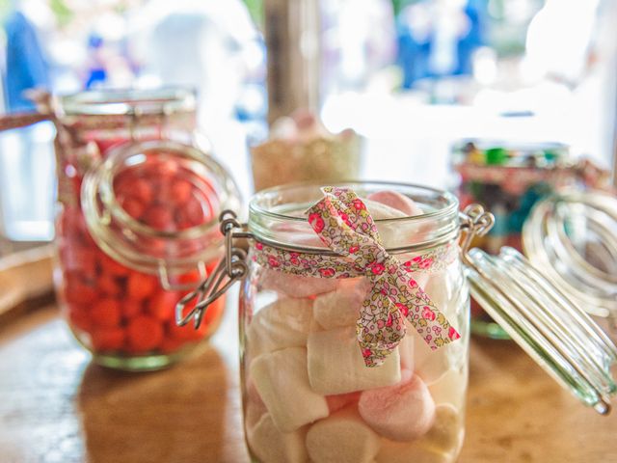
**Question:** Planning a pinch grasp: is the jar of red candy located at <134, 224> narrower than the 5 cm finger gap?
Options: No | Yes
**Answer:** No

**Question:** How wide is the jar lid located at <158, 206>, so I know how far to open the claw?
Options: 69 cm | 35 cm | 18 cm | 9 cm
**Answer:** 9 cm

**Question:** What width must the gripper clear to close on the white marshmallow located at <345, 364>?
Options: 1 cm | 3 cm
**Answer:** 3 cm

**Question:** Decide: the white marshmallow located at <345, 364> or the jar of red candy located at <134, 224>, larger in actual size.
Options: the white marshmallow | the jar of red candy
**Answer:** the jar of red candy

